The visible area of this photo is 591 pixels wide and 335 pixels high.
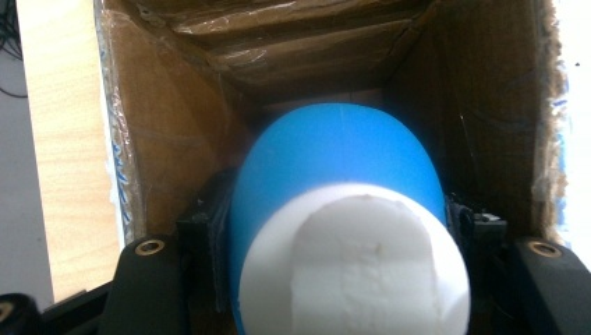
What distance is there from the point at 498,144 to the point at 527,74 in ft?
0.07

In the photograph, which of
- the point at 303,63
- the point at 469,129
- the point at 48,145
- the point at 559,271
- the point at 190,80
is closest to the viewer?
the point at 559,271

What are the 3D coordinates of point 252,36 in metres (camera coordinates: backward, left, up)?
(-0.119, 0.017, 0.052)

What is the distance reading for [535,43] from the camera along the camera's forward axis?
0.07 m

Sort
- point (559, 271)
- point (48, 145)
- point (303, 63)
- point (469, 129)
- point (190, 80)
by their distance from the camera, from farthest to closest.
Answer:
point (48, 145), point (303, 63), point (190, 80), point (469, 129), point (559, 271)

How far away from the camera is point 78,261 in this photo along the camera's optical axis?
27.7 cm

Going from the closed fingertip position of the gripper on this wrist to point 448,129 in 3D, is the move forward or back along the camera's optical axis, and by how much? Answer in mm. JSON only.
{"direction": "back", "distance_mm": 23}

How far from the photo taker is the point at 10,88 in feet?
3.36

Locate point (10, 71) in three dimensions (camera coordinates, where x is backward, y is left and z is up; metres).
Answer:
(-1.022, 0.970, 0.326)

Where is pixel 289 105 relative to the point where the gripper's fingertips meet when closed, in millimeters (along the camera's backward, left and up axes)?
(-101, 14, 52)

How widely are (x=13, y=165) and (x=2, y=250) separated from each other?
294 mm

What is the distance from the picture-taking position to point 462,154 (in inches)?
3.28

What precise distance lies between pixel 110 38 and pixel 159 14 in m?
0.02

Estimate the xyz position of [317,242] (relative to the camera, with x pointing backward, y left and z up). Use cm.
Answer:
(-6.0, -0.4, -1.5)

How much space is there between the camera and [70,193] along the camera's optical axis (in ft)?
0.91

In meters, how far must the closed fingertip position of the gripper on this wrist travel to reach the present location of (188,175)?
0.05

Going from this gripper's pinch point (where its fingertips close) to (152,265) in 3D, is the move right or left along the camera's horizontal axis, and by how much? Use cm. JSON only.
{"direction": "left", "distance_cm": 4.1}

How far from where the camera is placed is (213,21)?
0.342 ft

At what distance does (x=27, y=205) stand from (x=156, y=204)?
130.0 cm

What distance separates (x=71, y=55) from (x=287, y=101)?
218 millimetres

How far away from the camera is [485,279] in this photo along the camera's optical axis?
74 mm

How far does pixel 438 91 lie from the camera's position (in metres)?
0.10

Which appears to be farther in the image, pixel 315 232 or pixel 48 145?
pixel 48 145

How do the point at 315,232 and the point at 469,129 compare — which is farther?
the point at 469,129

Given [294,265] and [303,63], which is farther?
[303,63]

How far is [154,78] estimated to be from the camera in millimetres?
91

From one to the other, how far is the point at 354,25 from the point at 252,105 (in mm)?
90
